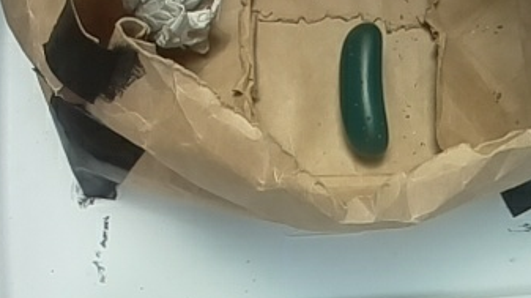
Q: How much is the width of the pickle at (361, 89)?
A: 0.9 in.
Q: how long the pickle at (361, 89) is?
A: 2.8 in.
